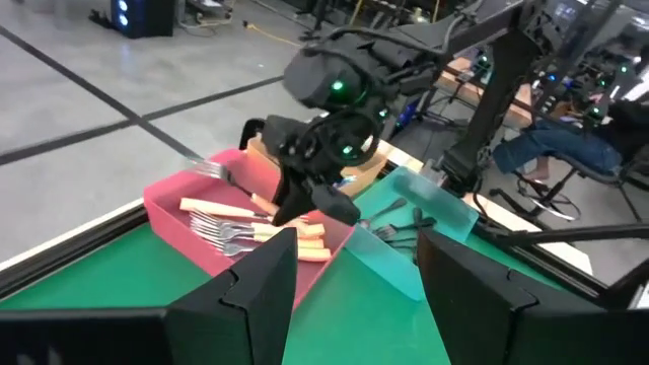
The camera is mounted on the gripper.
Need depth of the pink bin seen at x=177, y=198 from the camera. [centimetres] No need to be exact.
50 cm.

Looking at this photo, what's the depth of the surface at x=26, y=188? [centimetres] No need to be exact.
144 cm.

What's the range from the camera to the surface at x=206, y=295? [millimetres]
63 mm.

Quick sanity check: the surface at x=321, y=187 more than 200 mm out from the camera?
Yes.

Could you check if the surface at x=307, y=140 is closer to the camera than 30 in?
Yes.

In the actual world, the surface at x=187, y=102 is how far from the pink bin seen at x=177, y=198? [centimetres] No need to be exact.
213 cm.

